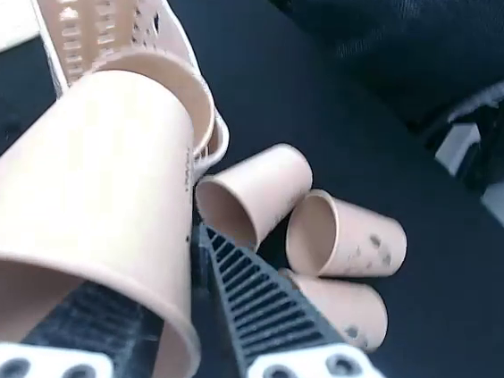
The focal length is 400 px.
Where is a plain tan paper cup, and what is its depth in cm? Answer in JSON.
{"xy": [337, 238], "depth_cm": 32.2}
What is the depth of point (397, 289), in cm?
39.6
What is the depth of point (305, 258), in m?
0.373
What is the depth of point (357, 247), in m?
0.333
